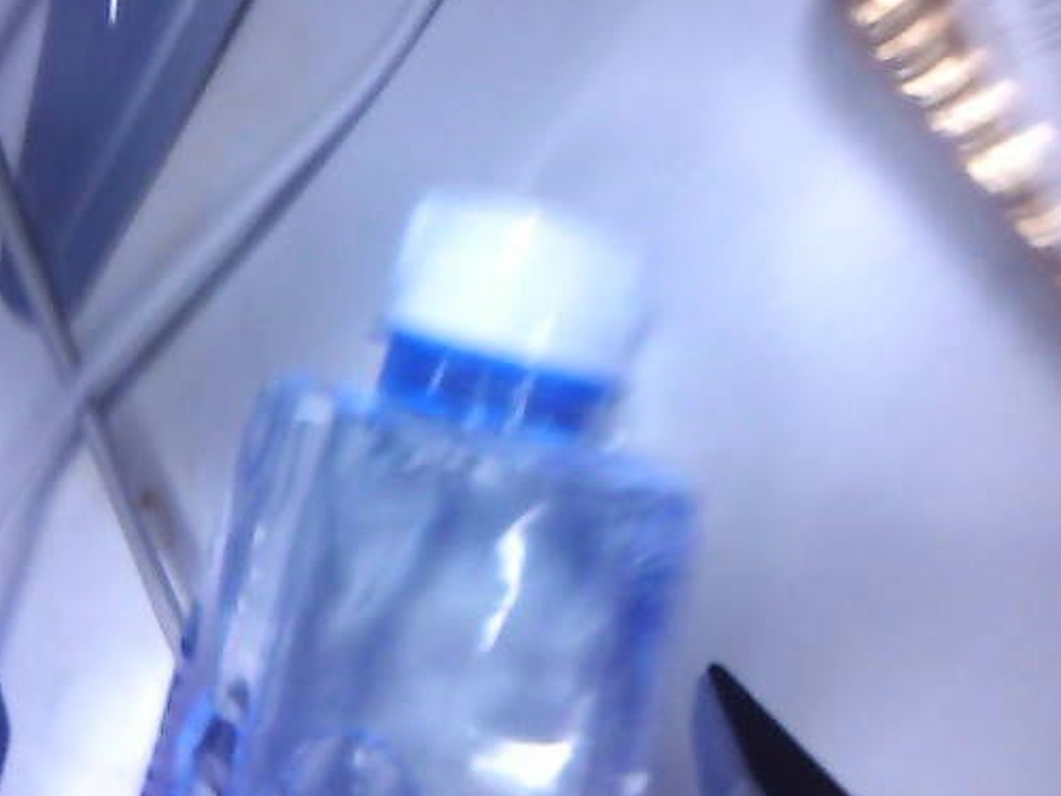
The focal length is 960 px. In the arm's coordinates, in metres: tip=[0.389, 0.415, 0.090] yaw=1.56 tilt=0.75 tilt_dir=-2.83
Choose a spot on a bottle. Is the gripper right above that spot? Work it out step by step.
Bottle: pixel (453, 576)
Going straight down, the gripper lands at: (440, 614)
Gap right in the picture ≈ 0.002 m
Gap up in the picture ≈ 0.004 m
Picture right, in the arm's axes = (cos(yaw), sin(yaw)) = (cos(1.56), sin(1.56)) = (0.011, 1.000)
Picture up, in the arm's axes = (-sin(yaw), cos(yaw)) = (-1.000, 0.011)
Move = gap right · picture right + gap up · picture up = 0.002 · (0.011, 1.000) + 0.004 · (-1.000, 0.011) = (-0.004, 0.002) m
Target = tip + move = (0.389, 0.415) + (-0.004, 0.002) = (0.385, 0.417) m
Length of the move = √((-0.004)² + 0.002²) = 0.004 m
Lined up (within 0.02 m)? 0.004 < 0.02, so yes
